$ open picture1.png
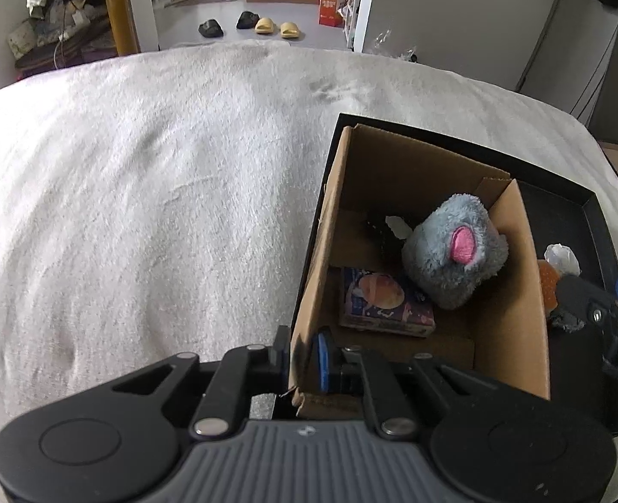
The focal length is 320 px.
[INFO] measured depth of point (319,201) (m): 0.298
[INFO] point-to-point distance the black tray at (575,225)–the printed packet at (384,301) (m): 0.333
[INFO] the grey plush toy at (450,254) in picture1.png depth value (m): 0.178
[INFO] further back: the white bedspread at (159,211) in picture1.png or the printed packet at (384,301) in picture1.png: white bedspread
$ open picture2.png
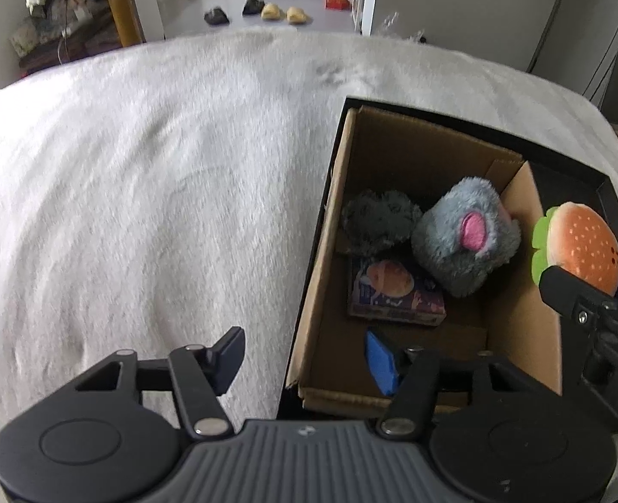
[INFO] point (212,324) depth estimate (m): 0.229
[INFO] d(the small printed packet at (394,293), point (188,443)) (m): 0.170
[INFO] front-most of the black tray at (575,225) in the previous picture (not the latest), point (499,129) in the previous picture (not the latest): black tray at (575,225) in the previous picture (not the latest)
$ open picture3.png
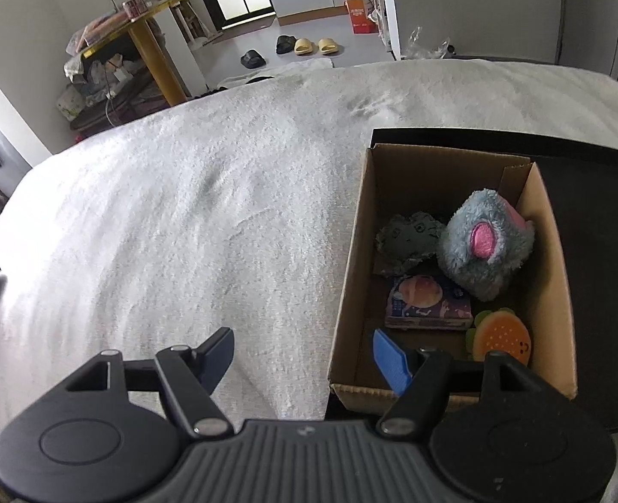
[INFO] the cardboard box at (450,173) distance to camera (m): 0.238
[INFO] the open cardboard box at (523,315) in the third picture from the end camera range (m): 0.170
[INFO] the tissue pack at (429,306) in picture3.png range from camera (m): 0.220
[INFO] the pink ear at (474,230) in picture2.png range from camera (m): 0.167
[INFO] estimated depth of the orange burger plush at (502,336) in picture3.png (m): 0.185
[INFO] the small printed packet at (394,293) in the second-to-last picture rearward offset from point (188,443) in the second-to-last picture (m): 0.149
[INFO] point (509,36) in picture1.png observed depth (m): 1.023
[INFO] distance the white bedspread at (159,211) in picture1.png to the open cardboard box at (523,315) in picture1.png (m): 0.317
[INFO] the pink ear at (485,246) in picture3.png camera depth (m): 0.179
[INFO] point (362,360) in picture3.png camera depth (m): 0.230
